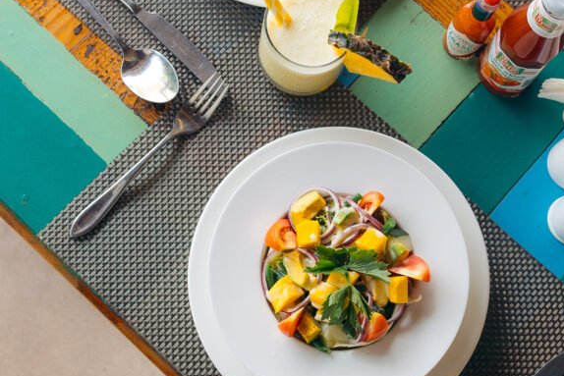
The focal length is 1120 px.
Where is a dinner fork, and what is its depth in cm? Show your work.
Location: (180, 129)
Edges: (72, 236), (222, 82)
Size in pixels = √((222 - 72)² + (236 - 82)²) = 215 px
Actual size ≈ 19.6 cm
Distance from the camera = focal length · actual size / size in pixels = 1120 · 19.6 / 215 = 102.1 cm
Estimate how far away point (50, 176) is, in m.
1.009
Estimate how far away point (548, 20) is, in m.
0.921
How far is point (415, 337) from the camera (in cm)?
93.2
